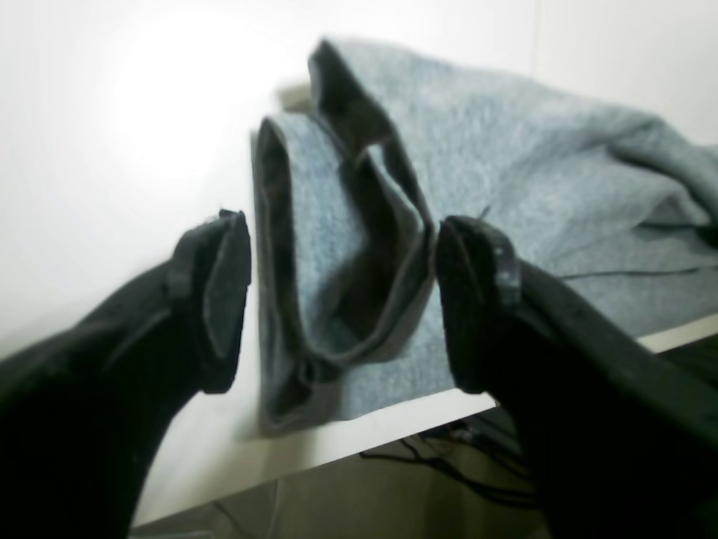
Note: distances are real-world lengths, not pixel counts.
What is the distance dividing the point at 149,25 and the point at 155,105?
2.5cm

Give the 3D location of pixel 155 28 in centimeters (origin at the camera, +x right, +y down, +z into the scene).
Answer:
(-6.6, -7.8, 13.0)

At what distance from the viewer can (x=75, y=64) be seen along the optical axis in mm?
120

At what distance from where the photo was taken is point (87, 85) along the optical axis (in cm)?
12.2

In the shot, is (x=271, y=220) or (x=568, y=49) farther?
(x=568, y=49)

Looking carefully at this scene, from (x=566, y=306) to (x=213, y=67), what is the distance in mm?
134

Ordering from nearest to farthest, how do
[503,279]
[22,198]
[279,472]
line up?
1. [503,279]
2. [22,198]
3. [279,472]

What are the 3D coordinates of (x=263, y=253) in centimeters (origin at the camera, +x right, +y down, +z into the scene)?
(-3.6, -0.6, 15.1)

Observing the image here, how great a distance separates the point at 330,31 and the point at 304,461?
0.176 metres

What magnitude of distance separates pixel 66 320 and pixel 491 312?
0.125m

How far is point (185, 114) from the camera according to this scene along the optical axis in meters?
0.136

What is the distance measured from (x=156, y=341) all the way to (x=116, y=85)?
0.328ft

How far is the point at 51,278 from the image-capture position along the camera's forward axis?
121 mm

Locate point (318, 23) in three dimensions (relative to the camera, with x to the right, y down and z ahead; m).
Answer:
(-0.016, -0.094, 0.156)

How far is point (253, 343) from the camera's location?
157 mm

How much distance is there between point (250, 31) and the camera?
144 mm

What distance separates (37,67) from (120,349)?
10.7 centimetres

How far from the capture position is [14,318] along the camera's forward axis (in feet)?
0.383

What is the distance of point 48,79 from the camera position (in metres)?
0.117

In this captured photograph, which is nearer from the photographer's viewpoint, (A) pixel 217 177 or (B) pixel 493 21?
(A) pixel 217 177

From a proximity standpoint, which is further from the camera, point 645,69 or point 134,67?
point 645,69

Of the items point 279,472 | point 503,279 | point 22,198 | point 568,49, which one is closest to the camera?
point 503,279

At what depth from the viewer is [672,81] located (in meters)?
0.294
